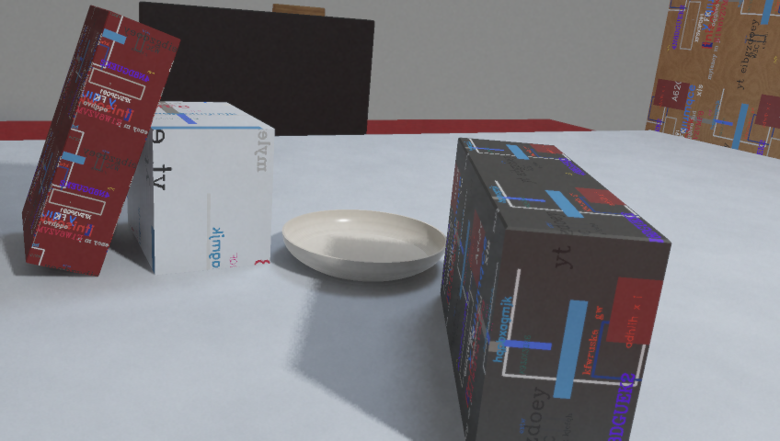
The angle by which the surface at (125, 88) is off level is 90 deg.
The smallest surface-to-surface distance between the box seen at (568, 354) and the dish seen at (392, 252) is 1.3 centimetres.
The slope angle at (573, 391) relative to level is 90 deg.
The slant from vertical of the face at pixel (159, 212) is 0 deg.
